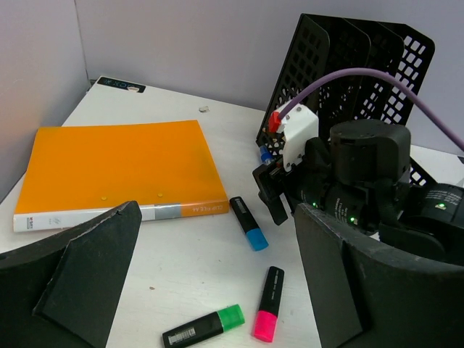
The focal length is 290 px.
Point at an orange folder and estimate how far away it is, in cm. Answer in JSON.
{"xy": [92, 168], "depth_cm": 48.4}
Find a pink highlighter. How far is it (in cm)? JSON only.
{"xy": [268, 312], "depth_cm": 38.2}
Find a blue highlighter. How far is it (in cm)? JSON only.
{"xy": [249, 224], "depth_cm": 47.3}
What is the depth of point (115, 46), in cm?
64.8
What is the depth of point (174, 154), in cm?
54.7
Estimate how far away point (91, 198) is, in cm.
44.0
